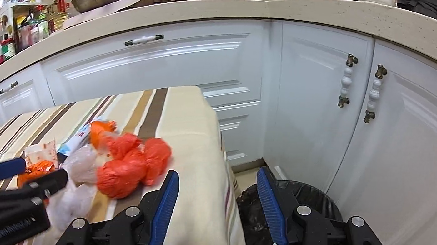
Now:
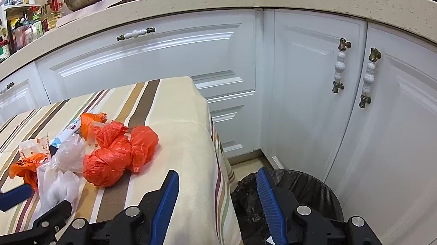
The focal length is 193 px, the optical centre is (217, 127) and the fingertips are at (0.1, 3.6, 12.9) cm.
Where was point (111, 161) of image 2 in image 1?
[125, 174]
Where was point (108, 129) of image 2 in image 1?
[122, 141]
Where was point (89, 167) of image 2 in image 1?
[103, 179]
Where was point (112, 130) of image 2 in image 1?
[126, 142]
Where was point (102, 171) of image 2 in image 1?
[116, 184]
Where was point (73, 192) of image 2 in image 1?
[87, 206]
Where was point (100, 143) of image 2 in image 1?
[113, 154]
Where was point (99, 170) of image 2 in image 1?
[113, 182]
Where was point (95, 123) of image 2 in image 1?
[107, 134]
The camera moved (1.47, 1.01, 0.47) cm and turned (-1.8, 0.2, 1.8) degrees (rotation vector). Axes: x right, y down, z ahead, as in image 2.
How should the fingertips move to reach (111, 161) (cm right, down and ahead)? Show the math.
In image 1: (125, 174)
Lens distortion: too large to triangulate
Depth: about 16.1 cm
Right of the camera: about -10.1 cm
Down from the camera: about 3.3 cm
From the fingertips = (right, down, depth) - fingertips = (-10.1, 3.3, 16.1) - (0.1, 3.6, 12.9) = (-10.2, -0.3, 3.2) cm
Between the fingers? no
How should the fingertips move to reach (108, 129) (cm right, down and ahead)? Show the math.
In image 1: (122, 141)
Lens distortion: too large to triangulate
Depth: about 17.9 cm
Right of the camera: about -11.4 cm
Down from the camera: about 0.3 cm
From the fingertips = (right, down, depth) - fingertips = (-11.4, 0.3, 17.9) - (0.1, 3.6, 12.9) = (-11.5, -3.3, 5.0) cm
Between the fingers? no
